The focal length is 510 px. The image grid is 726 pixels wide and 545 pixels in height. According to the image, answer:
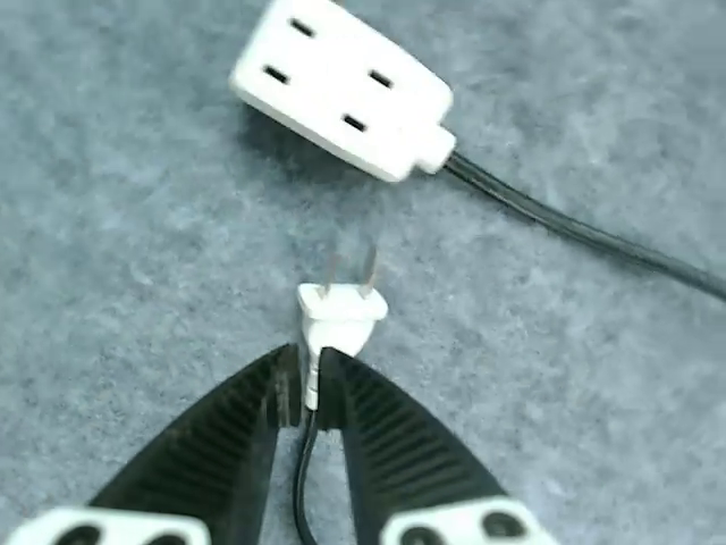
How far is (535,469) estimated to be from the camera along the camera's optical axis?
0.166 metres

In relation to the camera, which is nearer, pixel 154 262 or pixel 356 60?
pixel 356 60

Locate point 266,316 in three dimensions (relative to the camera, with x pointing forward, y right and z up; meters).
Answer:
(0.160, -0.028, -0.015)

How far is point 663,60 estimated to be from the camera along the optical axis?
148 millimetres

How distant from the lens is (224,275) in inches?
6.27

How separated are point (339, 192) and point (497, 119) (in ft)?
0.167

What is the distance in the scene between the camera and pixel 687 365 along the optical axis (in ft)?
0.516

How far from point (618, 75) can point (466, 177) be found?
0.171 ft

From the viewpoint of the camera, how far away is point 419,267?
0.509 ft

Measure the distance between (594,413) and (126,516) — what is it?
0.139 meters

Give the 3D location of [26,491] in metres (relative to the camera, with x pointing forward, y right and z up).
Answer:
(0.173, -0.110, -0.075)

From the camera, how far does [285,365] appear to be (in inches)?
4.74

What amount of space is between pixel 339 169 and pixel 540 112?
0.200ft

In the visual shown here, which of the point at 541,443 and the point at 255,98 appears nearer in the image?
the point at 255,98

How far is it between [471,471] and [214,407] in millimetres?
51

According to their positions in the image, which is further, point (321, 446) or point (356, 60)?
point (321, 446)

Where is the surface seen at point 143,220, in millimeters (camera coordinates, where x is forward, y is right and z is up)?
(158, -65, 14)

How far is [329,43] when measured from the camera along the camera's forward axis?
127mm

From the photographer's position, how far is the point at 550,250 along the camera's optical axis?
15.4 centimetres

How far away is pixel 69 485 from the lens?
172 millimetres

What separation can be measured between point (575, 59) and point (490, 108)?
27mm
